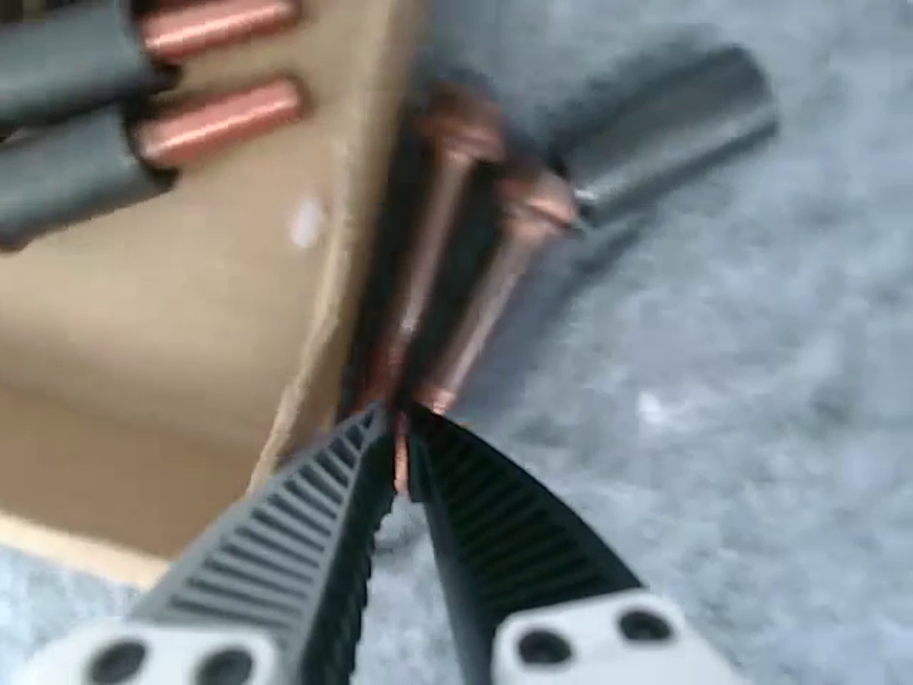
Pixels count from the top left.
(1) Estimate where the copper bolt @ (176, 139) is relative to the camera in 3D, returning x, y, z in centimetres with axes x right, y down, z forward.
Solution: (-5.4, -4.0, 12.6)
